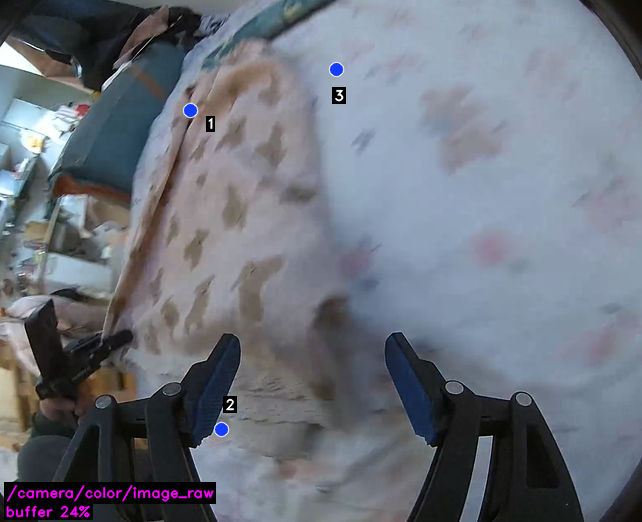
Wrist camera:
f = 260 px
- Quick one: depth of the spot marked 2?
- That's 15.6 centimetres.
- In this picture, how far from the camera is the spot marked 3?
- Close to 20.2 centimetres.
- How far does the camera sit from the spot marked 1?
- Looks like 33.1 centimetres.
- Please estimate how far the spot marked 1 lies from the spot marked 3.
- Around 27.0 centimetres.
